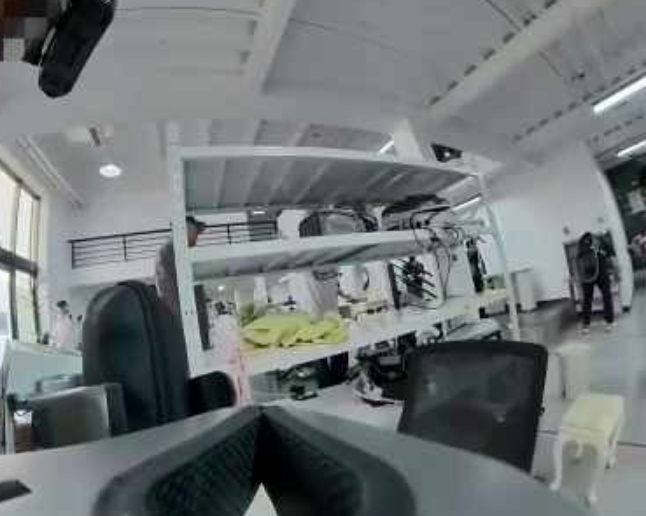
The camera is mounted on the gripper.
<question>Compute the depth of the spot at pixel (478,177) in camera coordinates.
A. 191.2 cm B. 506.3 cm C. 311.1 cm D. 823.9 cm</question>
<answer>A. 191.2 cm</answer>
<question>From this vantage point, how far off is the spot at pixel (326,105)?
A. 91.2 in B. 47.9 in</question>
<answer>A. 91.2 in</answer>
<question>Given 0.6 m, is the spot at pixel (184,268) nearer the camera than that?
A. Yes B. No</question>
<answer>B. No</answer>
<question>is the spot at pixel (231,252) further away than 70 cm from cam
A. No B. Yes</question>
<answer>B. Yes</answer>
